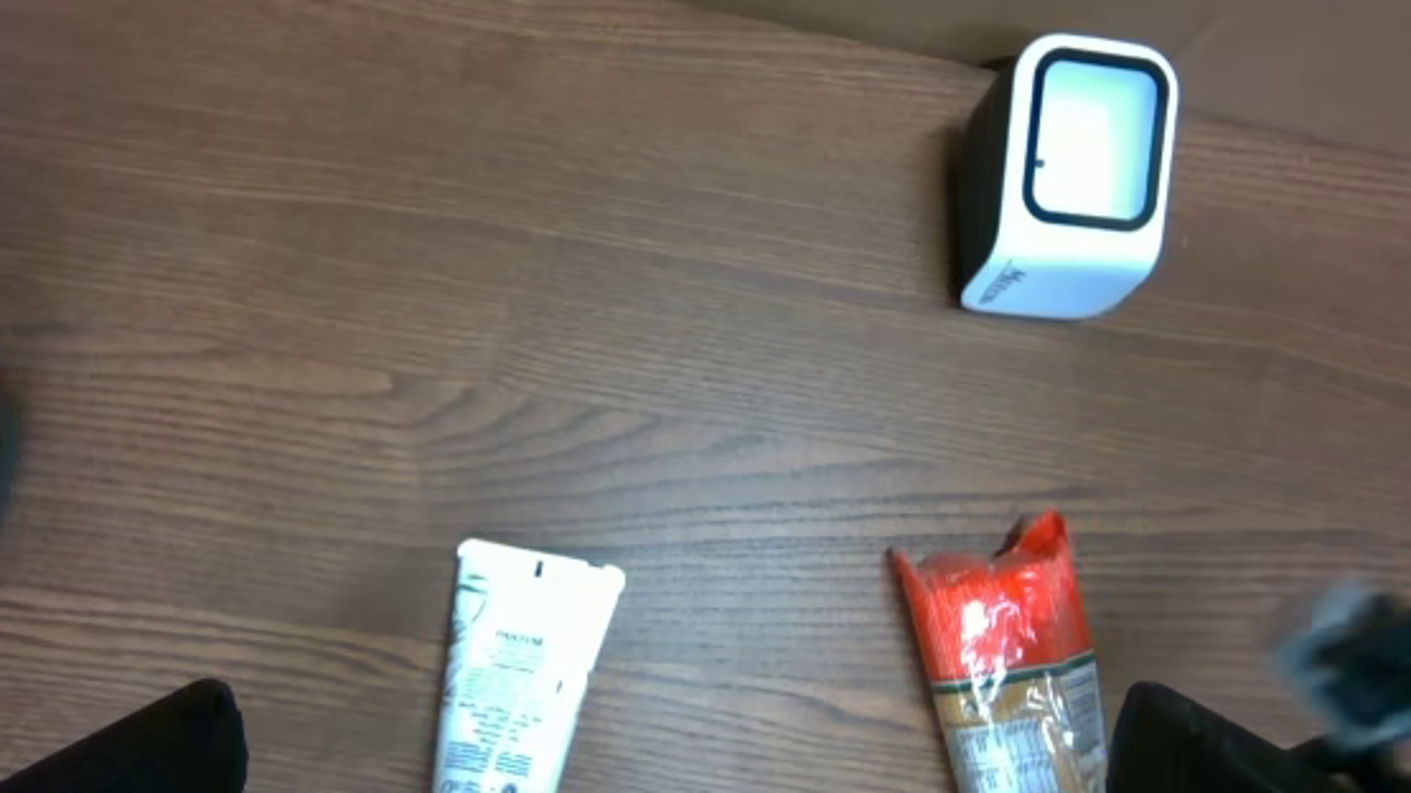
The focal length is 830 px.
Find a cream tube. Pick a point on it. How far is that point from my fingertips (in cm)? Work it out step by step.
Where the fingertips would meet: pixel (658, 729), depth ~ 9.5 cm
Cream tube: pixel (535, 603), depth ~ 36.9 cm
Forward = object depth - fingertip depth = 36.9 - 9.5 = 27.4 cm
Right of the fingertips ~ -5.8 cm
Down from the fingertips ~ 4.1 cm
Total distance = sqrt(forward**2 + right**2 + down**2) = sqrt(27.4**2 + (-5.8)**2 + 4.1**2) = 28.3 cm
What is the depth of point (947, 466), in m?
0.436
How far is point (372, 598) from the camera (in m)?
0.377
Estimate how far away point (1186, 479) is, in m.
0.455
